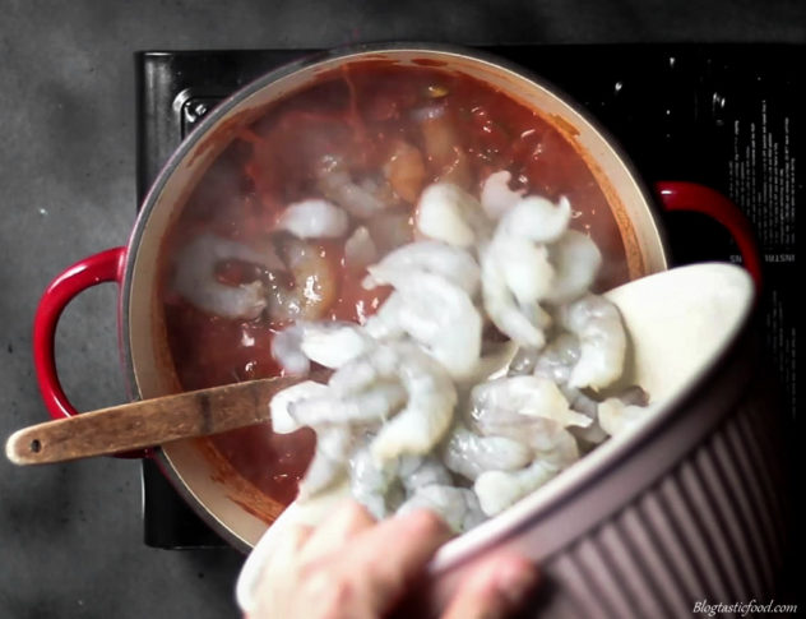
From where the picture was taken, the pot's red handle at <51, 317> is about 59 centimeters away.
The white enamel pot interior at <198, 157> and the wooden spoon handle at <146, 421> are 12 centimeters apart.
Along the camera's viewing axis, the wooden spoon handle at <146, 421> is 58 centimeters out.
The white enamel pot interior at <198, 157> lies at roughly 60 centimeters from the camera.
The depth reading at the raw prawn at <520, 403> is 56 centimeters.
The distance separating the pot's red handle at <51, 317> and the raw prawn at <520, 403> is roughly 22 centimeters.
